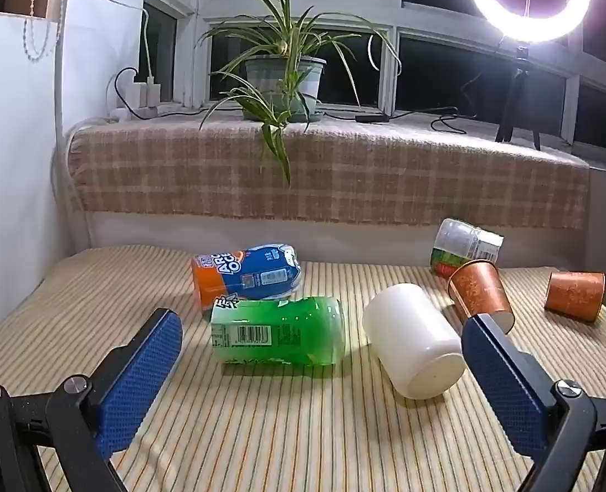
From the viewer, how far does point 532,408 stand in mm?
61

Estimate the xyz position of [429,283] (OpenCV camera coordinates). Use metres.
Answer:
(0.182, 0.056, 0.472)

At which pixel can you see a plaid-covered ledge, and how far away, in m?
(318, 172), 0.478 m

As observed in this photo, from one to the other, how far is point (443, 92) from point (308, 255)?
1.013 m

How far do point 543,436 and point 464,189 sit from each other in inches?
19.33

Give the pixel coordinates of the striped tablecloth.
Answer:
(262, 449)

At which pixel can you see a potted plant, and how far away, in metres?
(284, 81), 0.414 metres

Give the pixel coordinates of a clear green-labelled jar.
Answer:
(465, 249)

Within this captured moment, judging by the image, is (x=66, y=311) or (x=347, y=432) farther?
(x=66, y=311)

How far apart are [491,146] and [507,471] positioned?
46.9 centimetres

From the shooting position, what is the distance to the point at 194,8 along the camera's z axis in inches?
37.28

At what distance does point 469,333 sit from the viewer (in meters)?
0.099

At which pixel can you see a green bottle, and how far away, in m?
(279, 333), 0.292 m

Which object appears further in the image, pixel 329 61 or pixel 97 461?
pixel 329 61

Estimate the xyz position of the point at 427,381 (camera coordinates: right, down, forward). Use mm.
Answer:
(103, 116, 258)

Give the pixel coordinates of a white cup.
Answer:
[415,344]

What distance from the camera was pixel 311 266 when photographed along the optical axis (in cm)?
50.8

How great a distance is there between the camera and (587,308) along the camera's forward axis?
33.7 cm

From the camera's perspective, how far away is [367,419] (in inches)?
10.29

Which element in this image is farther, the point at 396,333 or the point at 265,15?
the point at 265,15

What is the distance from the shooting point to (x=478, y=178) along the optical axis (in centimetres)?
47.6

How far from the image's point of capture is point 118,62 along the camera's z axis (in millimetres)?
581

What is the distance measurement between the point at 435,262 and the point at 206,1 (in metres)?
1.162
